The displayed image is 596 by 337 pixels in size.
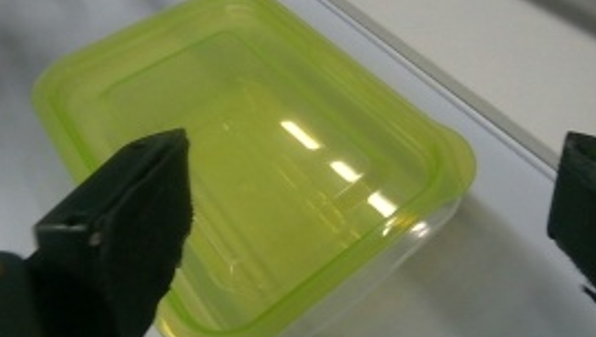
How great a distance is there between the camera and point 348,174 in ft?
0.717

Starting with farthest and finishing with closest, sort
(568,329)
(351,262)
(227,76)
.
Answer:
(227,76)
(568,329)
(351,262)

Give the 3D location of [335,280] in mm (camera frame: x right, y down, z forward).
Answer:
(11, 33, 145)

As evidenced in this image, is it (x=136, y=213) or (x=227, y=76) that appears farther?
(x=227, y=76)

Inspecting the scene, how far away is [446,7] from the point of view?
26.1 centimetres

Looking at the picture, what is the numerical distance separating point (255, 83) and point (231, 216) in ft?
0.259

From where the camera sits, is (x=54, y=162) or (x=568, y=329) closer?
(x=568, y=329)

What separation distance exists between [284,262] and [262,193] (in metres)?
0.035

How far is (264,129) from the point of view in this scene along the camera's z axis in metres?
0.238

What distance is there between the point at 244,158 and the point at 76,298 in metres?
0.165

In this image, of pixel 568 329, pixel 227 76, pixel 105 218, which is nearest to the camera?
pixel 105 218

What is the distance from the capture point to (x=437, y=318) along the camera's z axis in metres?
0.179

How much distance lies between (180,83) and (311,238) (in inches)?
4.59

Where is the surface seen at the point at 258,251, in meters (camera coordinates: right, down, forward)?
(-0.016, 0.034, 0.201)

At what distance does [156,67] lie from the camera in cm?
26.5

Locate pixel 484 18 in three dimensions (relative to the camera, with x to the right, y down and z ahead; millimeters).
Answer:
(102, -82, 254)

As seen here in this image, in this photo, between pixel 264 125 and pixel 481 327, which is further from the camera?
pixel 264 125

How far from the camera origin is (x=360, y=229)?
20.2cm

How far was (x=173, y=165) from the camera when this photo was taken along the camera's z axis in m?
0.084

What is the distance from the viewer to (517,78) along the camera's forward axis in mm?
226

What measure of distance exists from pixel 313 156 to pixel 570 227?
14.8 centimetres

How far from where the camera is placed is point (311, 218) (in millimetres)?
207

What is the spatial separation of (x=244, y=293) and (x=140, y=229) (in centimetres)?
12.4
